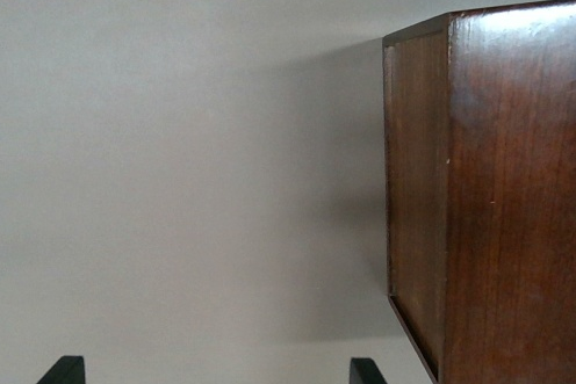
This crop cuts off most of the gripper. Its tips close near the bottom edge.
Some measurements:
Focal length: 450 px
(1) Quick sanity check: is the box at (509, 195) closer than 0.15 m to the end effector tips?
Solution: No.
